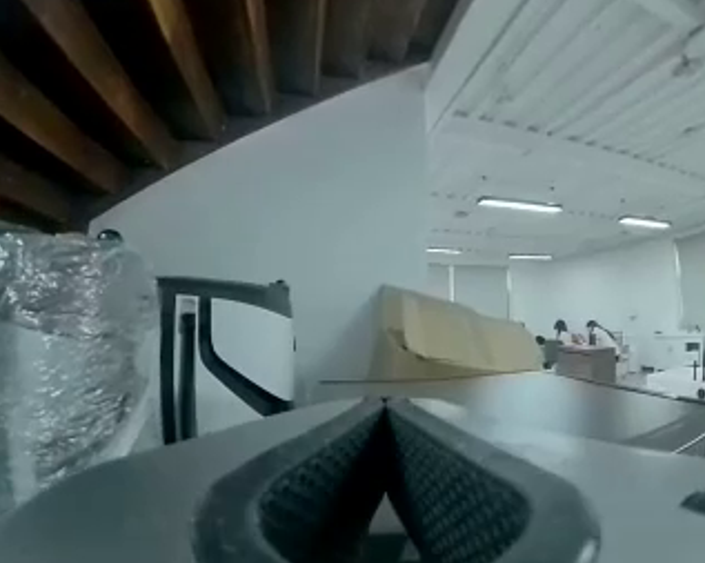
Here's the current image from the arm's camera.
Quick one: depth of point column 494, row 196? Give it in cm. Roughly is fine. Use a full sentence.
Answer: The depth of point column 494, row 196 is 377 centimetres.
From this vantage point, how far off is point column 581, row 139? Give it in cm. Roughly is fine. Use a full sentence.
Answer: Point column 581, row 139 lies at roughly 253 centimetres from the camera.
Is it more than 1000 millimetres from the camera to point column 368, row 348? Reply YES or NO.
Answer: YES.
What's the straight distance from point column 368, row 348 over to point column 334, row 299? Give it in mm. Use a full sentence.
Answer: Point column 334, row 299 lies at a distance from point column 368, row 348 of about 295 millimetres.
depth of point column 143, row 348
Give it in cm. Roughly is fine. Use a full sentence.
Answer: The distance from the camera to point column 143, row 348 is 50 centimetres.
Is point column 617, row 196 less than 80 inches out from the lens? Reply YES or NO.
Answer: NO.
